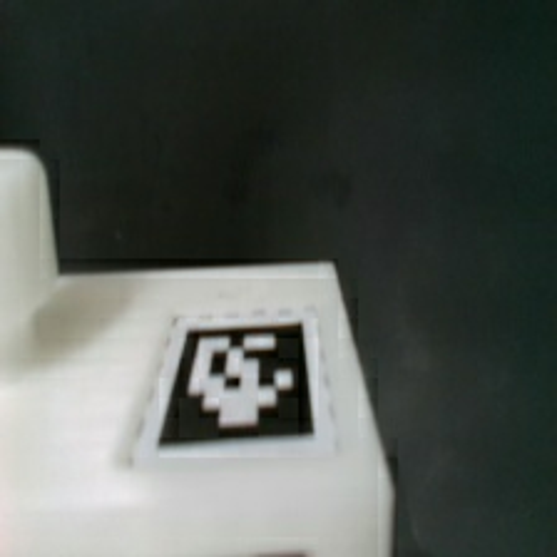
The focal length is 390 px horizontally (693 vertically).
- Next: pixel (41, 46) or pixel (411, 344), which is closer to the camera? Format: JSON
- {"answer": "pixel (41, 46)"}
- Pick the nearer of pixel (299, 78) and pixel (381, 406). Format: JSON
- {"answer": "pixel (299, 78)"}
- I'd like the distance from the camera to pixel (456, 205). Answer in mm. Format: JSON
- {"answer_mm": 133}
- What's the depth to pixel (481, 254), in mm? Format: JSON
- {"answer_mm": 137}
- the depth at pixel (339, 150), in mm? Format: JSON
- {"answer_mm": 128}
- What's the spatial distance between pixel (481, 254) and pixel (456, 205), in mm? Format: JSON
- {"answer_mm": 14}
